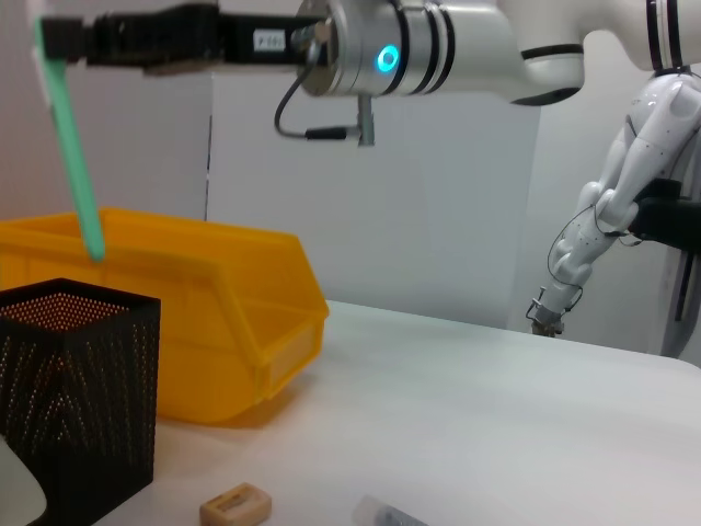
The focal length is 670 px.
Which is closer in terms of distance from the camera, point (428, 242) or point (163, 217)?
point (163, 217)

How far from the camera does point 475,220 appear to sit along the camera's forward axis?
2.645 ft

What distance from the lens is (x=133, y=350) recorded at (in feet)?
1.147

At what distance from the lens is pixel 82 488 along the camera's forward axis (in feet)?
1.093

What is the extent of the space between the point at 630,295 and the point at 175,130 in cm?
205.8

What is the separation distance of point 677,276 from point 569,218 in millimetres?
701

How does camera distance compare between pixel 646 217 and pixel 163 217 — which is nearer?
pixel 163 217

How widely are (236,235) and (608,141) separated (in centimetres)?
217.9

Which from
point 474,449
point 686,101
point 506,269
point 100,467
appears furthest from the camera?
point 686,101

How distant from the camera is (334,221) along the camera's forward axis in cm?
84.1

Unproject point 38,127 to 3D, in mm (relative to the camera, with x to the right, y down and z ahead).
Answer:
(-253, -115, 562)

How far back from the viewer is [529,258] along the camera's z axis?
254.6cm

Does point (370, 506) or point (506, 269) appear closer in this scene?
point (370, 506)

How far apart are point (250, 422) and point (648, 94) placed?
68.70 inches

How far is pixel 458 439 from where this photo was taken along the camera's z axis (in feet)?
1.575

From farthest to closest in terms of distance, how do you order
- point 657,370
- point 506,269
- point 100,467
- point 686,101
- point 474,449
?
point 686,101 → point 506,269 → point 657,370 → point 474,449 → point 100,467

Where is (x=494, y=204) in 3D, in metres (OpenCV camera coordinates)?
(0.181, -0.073, 0.799)

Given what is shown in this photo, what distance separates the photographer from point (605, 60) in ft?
7.836

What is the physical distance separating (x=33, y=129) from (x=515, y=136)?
0.510m

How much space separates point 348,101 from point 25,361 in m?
0.578

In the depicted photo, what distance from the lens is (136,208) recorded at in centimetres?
71.8

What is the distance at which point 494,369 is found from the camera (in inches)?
24.92

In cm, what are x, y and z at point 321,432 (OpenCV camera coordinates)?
(-1.5, 11.8, 47.2)
